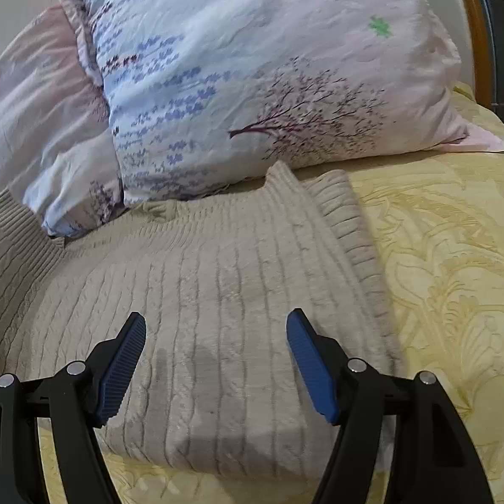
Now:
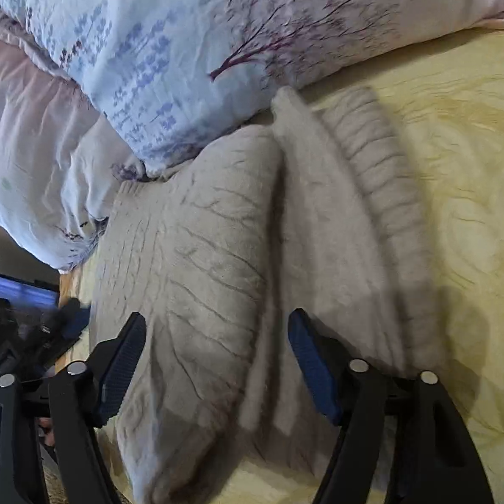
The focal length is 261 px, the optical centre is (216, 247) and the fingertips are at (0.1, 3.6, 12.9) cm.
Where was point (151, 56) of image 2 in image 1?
[192, 97]
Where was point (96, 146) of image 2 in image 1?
[87, 157]
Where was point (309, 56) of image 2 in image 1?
[308, 144]
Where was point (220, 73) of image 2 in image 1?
[239, 134]
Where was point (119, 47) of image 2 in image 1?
[172, 77]
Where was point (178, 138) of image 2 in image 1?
[175, 175]
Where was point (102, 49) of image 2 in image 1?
[155, 72]
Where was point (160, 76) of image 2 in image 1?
[190, 117]
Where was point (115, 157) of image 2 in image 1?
[99, 175]
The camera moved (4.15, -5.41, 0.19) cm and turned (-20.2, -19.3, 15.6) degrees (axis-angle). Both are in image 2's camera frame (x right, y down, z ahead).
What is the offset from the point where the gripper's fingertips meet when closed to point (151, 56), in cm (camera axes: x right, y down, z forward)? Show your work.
Same point in image 1: (192, 97)
Lens distortion: too large to triangulate
Depth ≈ 14.7 cm
Right of the camera ≈ -4.7 cm
Down from the camera ≈ -13.9 cm
Offset = (right, down, depth) − fingertips = (-4.7, -13.9, 14.7) − (0.1, 3.6, 12.9) = (-4.8, -17.5, 1.8) cm
Between the fingers? no
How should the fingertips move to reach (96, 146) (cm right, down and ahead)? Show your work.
Same point in image 1: (87, 157)
Lens distortion: too large to triangulate
Depth ≈ 27.8 cm
Right of the camera ≈ -14.7 cm
Down from the camera ≈ -12.4 cm
Offset = (right, down, depth) − fingertips = (-14.7, -12.4, 27.8) − (0.1, 3.6, 12.9) = (-14.8, -16.0, 14.9) cm
Between the fingers? no
